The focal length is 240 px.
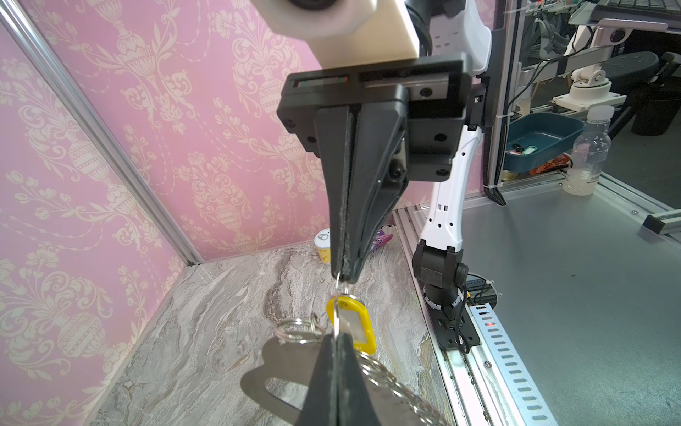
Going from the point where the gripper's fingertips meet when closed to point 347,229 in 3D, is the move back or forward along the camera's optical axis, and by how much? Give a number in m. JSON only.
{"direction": "forward", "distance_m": 0.019}

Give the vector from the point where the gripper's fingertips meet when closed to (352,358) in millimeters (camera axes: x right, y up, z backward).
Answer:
(6, 6, 16)

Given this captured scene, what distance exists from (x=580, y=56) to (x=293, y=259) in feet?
2.749

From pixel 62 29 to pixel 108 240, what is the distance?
1.494 ft

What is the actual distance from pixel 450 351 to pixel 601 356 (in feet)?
0.709

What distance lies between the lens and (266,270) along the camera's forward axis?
70.8 centimetres

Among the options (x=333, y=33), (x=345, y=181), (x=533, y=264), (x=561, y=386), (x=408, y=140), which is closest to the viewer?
(x=333, y=33)

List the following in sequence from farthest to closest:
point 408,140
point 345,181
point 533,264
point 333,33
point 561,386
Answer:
1. point 533,264
2. point 561,386
3. point 408,140
4. point 345,181
5. point 333,33

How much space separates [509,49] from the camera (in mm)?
516

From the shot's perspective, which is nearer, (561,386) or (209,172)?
(561,386)

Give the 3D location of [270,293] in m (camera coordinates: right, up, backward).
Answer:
(-0.179, -0.209, -0.637)

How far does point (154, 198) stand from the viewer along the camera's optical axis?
74.2 cm

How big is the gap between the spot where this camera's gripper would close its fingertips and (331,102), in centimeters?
10.6

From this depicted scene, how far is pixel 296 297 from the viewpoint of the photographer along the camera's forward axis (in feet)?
1.985

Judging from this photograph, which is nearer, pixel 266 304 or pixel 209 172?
pixel 266 304

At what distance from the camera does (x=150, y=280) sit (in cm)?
71.6

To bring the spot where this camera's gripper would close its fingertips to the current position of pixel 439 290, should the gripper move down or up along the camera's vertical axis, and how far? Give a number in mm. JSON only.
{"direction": "down", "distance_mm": 95}

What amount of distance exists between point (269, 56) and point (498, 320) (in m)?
0.706

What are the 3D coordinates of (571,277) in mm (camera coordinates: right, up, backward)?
(466, -127, -475)

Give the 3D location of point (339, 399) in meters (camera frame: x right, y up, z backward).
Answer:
(0.001, -0.048, -0.064)

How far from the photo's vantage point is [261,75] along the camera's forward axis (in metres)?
0.575

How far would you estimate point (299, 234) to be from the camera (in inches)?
32.85

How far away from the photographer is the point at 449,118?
0.124 m

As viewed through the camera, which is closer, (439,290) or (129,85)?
(439,290)

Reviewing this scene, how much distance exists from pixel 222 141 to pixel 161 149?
176 mm

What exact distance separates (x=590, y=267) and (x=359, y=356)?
62.1cm

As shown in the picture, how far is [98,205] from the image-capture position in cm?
61.0
